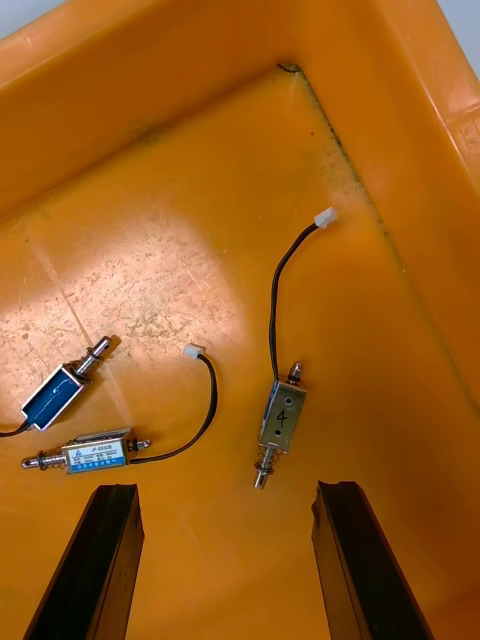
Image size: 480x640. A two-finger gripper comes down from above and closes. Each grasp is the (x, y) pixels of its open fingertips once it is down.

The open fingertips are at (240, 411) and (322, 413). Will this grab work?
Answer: Yes

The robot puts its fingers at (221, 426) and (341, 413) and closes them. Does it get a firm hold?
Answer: Yes

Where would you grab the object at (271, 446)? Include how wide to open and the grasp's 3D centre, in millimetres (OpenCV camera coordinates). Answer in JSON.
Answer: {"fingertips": [[237, 417], [313, 436]], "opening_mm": 37, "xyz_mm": [21, 55, 185]}

